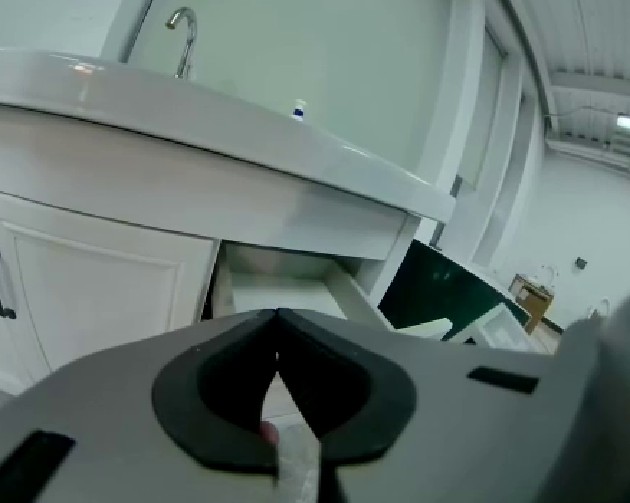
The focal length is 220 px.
Operator: Looking at this photo, what's the depth of the drawer at pixel 278,278? Give it in inches. Tell me briefly.
Robot: Close to 16.2 inches.
Operator: Looking at this photo, what's the depth of the spot at 292,122? Give it in inches. Tell me briefly.
Robot: Close to 6.5 inches.
Operator: Looking at this photo, what's the depth of the spot at 312,114? Give it in inches. Tell me briefly.
Robot: Close to 30.0 inches.
Operator: Looking at this photo, what's the depth of the spot at 446,213? Give it in inches. Tell me briefly.
Robot: Close to 14.0 inches.
Operator: Looking at this photo, what's the depth of the spot at 215,28? Give it in inches. Tell me briefly.
Robot: Close to 17.3 inches.
Operator: Looking at this photo, what's the depth of the spot at 379,151? Give it in inches. Tell me briefly.
Robot: Close to 39.7 inches.
Operator: What's farther from the viewpoint: the spot at 459,151 or the spot at 268,46? Answer in a sentence.
Robot: The spot at 459,151 is the farther one.
